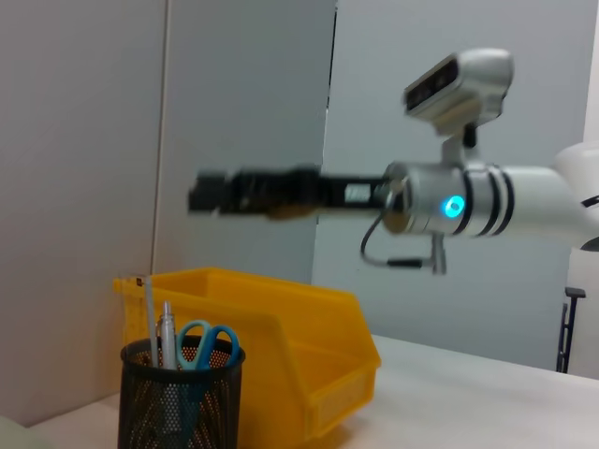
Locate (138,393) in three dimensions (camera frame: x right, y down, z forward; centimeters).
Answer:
(-9.6, 10.4, 35.5)

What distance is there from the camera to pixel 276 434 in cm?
45.3

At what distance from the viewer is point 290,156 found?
854mm

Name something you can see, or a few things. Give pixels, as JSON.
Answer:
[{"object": "black mesh pen holder", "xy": [180, 401]}, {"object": "yellow trash bin", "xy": [291, 345]}]

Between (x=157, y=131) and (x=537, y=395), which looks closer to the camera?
(x=157, y=131)

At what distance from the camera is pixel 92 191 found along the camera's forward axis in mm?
524

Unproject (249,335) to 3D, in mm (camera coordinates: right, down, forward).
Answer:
(-35, 88, 459)

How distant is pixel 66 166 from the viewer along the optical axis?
1.634ft

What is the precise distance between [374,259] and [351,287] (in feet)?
0.203

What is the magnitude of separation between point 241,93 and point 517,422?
487 millimetres

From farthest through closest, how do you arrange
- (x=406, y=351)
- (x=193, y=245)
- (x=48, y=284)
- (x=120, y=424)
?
1. (x=406, y=351)
2. (x=193, y=245)
3. (x=48, y=284)
4. (x=120, y=424)

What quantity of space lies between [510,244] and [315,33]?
0.446 meters

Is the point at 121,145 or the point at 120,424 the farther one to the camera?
the point at 121,145

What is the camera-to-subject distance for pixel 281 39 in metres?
0.789

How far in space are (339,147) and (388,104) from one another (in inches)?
4.16

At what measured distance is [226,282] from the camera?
24.62 inches

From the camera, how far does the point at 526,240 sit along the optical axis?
89.0 cm

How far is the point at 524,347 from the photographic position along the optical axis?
89.6cm
